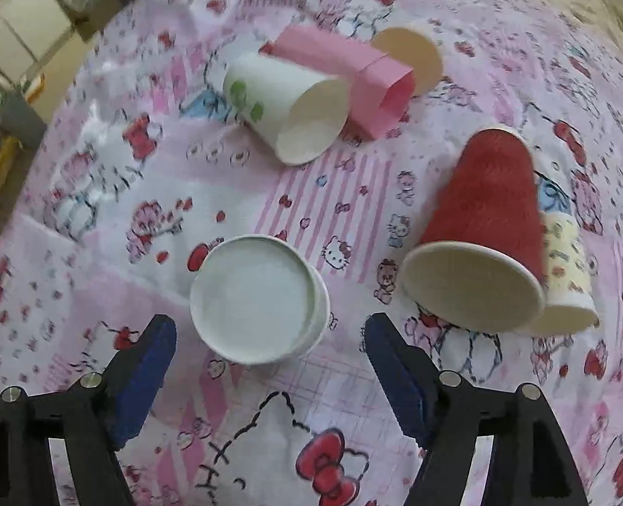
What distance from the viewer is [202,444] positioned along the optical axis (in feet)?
0.521

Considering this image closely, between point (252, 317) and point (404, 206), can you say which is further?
point (404, 206)

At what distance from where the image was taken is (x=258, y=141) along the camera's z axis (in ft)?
0.761

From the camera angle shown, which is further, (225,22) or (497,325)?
(225,22)

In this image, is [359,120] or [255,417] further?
[359,120]

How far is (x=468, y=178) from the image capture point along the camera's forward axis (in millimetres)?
163

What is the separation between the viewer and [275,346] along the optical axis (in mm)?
113

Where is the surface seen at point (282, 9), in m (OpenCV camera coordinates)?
(-0.024, -0.304, 0.295)

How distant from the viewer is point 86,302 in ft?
0.611

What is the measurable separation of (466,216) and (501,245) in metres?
0.026

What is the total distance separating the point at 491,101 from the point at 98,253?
389 millimetres

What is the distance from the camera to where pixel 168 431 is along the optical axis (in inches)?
6.35

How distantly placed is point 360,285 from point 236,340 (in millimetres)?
104

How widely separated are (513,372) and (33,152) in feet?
5.706

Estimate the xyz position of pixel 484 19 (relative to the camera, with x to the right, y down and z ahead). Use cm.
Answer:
(26.0, -31.6, 28.5)

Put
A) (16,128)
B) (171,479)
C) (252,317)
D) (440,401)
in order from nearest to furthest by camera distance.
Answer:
(440,401) → (252,317) → (171,479) → (16,128)

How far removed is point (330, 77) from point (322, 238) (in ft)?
0.352

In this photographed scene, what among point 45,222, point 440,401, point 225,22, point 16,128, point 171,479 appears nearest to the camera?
point 440,401

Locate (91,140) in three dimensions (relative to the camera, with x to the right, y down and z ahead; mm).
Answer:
(-215, -112, 231)

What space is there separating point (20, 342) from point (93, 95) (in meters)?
0.281

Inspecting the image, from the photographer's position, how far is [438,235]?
0.475ft

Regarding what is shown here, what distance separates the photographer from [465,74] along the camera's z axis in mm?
256

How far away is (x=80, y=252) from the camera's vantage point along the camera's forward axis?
197 mm
